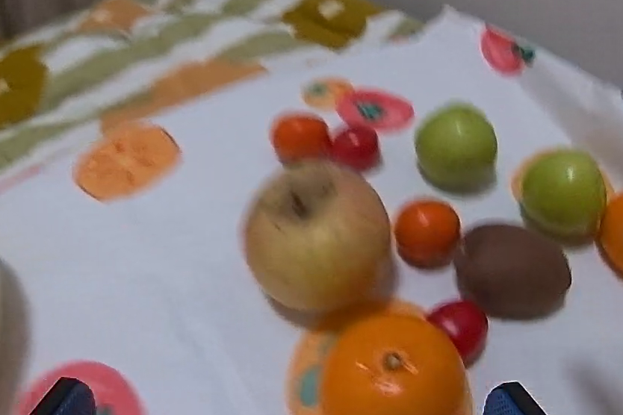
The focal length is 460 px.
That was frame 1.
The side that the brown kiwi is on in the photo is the right.
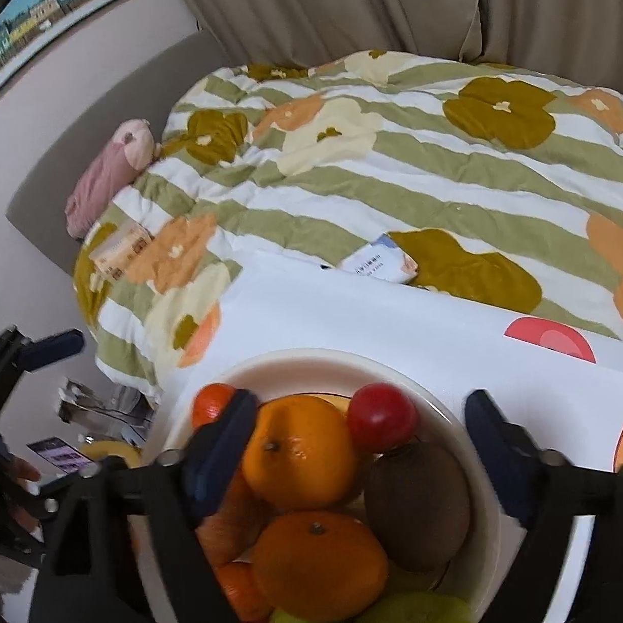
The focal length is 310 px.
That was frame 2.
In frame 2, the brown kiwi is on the right.
